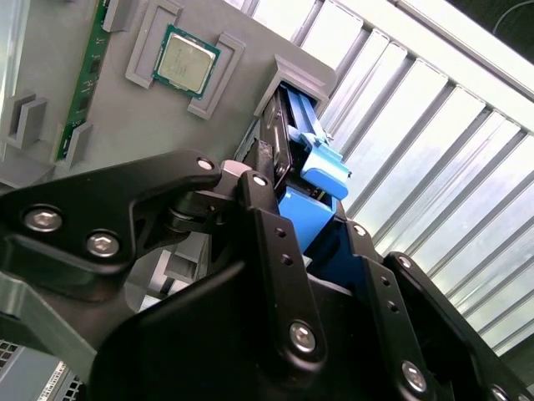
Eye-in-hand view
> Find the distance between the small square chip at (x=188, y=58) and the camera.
Maybe 22.2 centimeters.
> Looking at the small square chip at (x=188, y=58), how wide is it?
Close to 3.6 centimeters.
